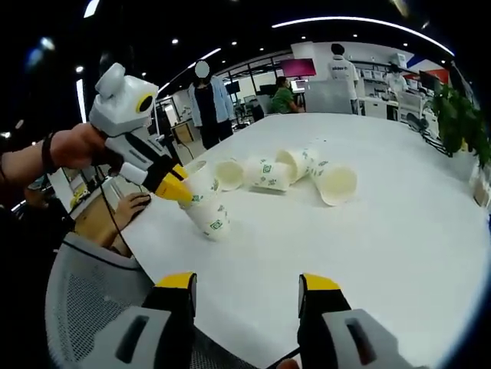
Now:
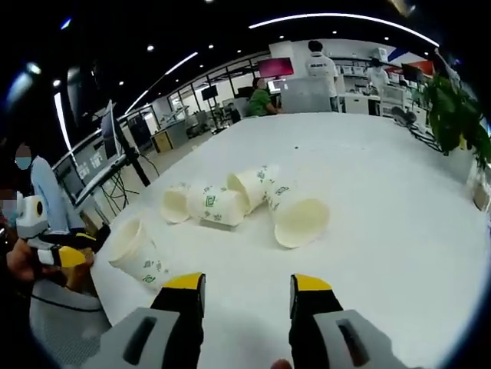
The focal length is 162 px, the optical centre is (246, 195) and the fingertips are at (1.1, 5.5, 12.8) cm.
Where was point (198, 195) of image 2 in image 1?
[255, 165]
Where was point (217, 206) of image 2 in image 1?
[273, 173]
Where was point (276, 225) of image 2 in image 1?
[321, 187]
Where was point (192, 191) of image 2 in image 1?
[249, 162]
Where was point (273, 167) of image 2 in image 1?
[312, 150]
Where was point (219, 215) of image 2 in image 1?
[273, 180]
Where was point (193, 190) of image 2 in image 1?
[249, 161]
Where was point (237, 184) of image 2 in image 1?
[288, 158]
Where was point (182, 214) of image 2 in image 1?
[235, 183]
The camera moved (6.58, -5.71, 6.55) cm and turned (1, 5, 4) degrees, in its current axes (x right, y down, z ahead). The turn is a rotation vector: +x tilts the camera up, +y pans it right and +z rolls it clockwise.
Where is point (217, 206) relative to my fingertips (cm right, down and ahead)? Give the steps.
In image 1: (273, 173)
Lens distortion: small
Without the rotation = (273, 173) rotated by (-1, -5, -4) degrees = (257, 175)
Shift in x = 257 − 217 = 40 px
Pixels from centre = 257 − 246 = 11 px
Depth = (focal length × move right − pixels from centre × move ahead) ÷ shift = (162 × 6.58 − 11 × 6.55) ÷ 40 = (1065.96 − 72.05) ÷ 40 = 993.91 ÷ 40 = 24.8 cm
Right of the camera ≈ -4.6 cm
Down from the camera ≈ 1.6 cm
From the fingertips = (right, down, depth) − fingertips = (-4.6, 1.6, 24.8) − (1.1, 5.5, 12.8) = (-5.7, -3.9, 12.0) cm
Would closing now pinch that exact spot? no
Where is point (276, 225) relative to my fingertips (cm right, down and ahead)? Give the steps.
In image 1: (321, 187)
Lens distortion: too large to triangulate
Depth by eye ≈ 19.2 cm
Right of the camera = (x − centre x) × depth ÷ focal length = (276 − 246) × 19.2 ÷ 162 = 3.6 cm
Down from the camera = (y − centre y) × depth ÷ focal length = (225 − 195) × 19.2 ÷ 162 = 3.6 cm
From the fingertips = (right, down, depth) − fingertips = (3.6, 3.6, 19.2) − (1.1, 5.5, 12.8) = (2.5, -1.9, 6.4) cm
Would closing now pinch that exact spot? no
